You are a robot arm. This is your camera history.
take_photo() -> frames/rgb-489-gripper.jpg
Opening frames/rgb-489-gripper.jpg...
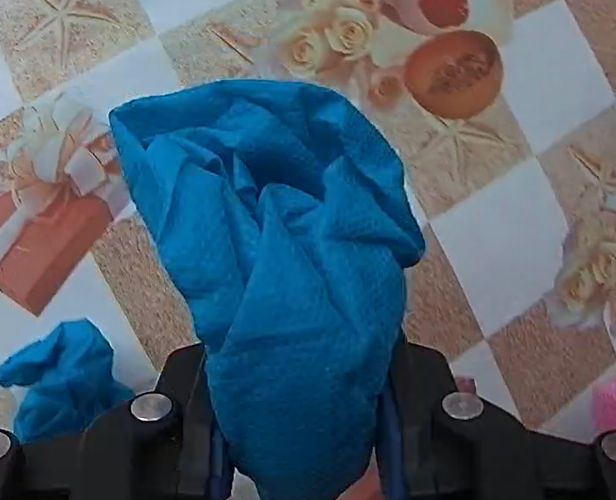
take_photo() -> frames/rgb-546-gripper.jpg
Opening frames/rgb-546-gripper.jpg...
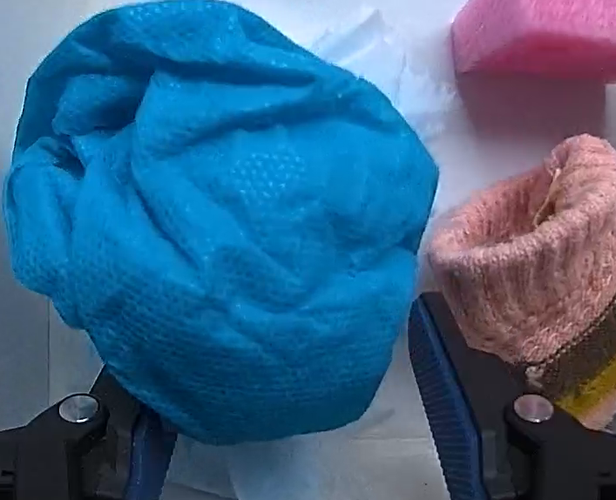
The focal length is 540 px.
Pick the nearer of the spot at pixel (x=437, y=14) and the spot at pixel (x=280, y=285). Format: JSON {"estimate": "spot at pixel (x=280, y=285)"}
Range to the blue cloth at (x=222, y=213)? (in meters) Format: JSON {"estimate_m": 0.072}
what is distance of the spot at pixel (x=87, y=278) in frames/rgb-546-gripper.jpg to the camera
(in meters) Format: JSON {"estimate_m": 0.068}
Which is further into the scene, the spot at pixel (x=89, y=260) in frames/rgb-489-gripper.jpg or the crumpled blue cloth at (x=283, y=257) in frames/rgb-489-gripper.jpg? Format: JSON {"estimate": "spot at pixel (x=89, y=260) in frames/rgb-489-gripper.jpg"}
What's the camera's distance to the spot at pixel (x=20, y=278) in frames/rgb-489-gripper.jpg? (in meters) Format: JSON {"estimate_m": 0.202}
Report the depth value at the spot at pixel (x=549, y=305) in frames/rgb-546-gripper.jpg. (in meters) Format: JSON {"estimate_m": 0.132}
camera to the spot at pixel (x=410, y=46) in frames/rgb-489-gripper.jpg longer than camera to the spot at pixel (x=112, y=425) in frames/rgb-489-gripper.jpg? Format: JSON {"estimate": true}
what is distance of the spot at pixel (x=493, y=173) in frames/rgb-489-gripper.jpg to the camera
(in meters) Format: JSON {"estimate_m": 0.235}
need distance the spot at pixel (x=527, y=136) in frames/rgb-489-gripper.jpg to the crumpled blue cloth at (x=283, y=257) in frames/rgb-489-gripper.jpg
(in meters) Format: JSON {"estimate_m": 0.203}
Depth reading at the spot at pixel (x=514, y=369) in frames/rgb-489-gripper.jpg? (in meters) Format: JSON {"estimate_m": 0.242}
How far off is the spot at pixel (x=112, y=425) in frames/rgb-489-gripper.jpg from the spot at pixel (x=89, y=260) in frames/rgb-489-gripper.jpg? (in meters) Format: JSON {"estimate_m": 0.144}
